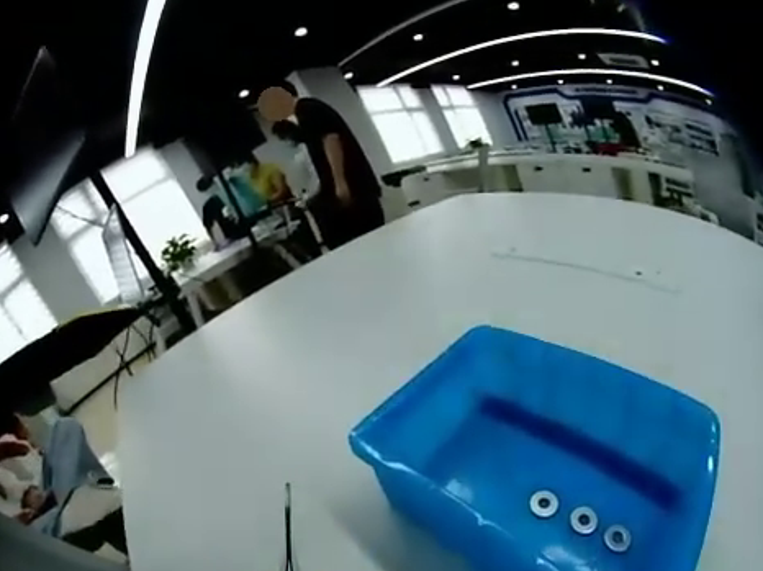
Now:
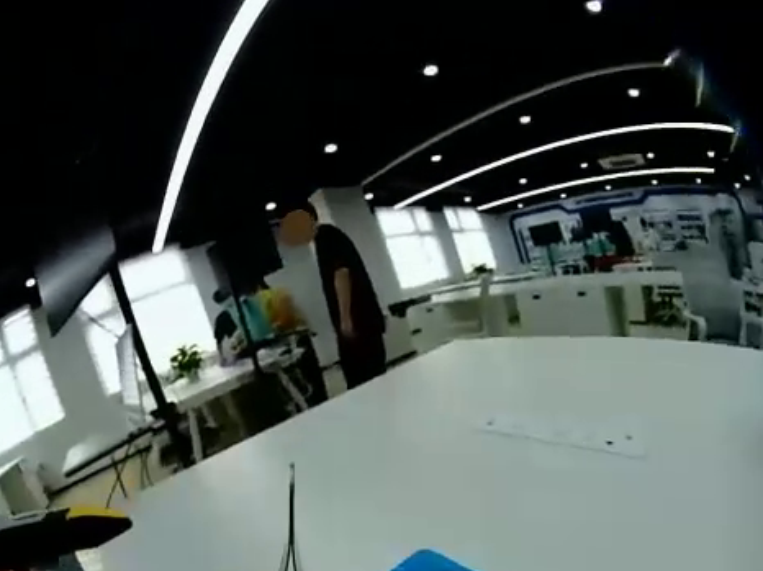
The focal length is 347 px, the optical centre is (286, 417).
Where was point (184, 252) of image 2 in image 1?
[158, 151]
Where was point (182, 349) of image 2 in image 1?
[172, 241]
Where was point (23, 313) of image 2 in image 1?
[2, 250]
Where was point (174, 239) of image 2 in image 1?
[146, 141]
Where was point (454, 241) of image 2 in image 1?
[445, 117]
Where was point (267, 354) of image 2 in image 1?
[262, 229]
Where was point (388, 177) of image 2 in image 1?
[368, 56]
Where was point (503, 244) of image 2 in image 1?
[498, 122]
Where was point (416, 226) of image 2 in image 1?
[403, 103]
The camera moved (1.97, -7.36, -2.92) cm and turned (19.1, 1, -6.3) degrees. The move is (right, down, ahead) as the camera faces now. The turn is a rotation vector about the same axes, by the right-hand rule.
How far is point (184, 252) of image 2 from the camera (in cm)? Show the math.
Same point in image 1: (158, 151)
Lens distortion: too large to triangulate
Depth by eye ~ 409.9 cm
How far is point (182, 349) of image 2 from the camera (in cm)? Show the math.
Same point in image 1: (172, 241)
Lens distortion: too large to triangulate
Depth by eye ~ 310.9 cm
